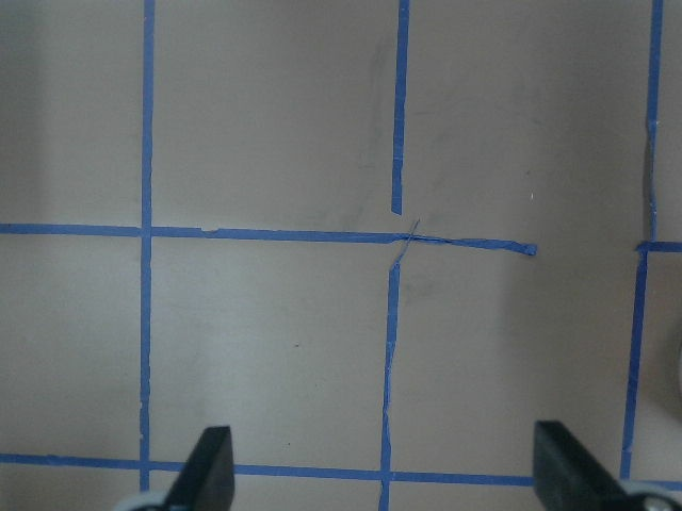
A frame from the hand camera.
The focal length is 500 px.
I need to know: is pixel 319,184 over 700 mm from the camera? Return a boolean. false
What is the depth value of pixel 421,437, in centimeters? 49.4 cm
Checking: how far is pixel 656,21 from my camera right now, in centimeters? 46.0 cm
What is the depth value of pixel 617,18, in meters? 0.460 m
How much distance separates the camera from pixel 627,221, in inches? 18.6 in
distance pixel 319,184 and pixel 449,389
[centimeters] 23.9 cm
